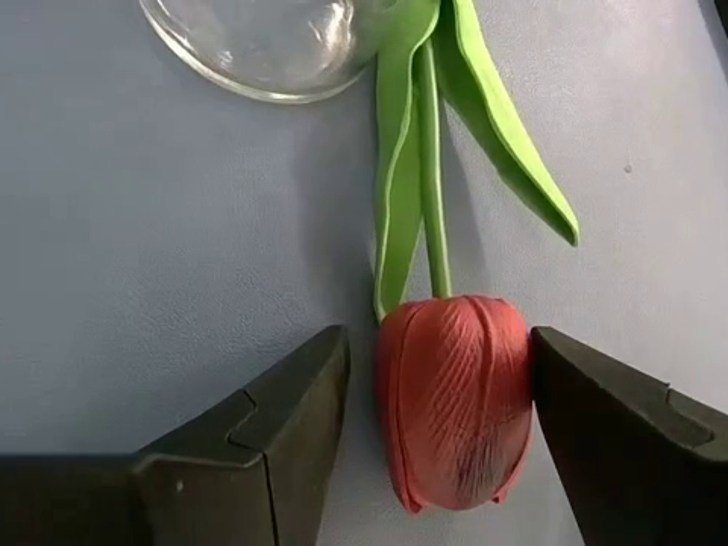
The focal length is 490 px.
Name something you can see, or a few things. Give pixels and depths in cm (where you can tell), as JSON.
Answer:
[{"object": "red tulip", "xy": [451, 398], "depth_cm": 9.1}, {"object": "clear vase", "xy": [276, 47]}]

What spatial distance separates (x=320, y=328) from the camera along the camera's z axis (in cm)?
11.2

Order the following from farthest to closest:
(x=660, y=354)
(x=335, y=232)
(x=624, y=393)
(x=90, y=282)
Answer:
(x=660, y=354) → (x=335, y=232) → (x=90, y=282) → (x=624, y=393)

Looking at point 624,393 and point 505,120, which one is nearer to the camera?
point 624,393

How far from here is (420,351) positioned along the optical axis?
94mm

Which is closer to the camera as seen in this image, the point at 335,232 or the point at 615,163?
the point at 335,232

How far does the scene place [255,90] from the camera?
4.65 inches

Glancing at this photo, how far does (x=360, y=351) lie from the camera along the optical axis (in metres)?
0.114

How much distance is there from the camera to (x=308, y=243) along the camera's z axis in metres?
0.115

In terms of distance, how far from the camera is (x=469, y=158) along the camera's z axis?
0.140 metres

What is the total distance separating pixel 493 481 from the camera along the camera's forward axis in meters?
0.094

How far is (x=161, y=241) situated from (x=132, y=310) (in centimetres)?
1.5

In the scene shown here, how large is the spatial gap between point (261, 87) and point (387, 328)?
0.213ft

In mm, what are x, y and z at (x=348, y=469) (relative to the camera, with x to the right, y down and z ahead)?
(-3, 42, 107)

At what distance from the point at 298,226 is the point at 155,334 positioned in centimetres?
3.8

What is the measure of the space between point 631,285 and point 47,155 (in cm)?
16.0

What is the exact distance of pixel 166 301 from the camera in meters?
0.101

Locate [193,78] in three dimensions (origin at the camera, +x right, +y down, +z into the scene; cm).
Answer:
(-3.8, -4.4, 11.4)
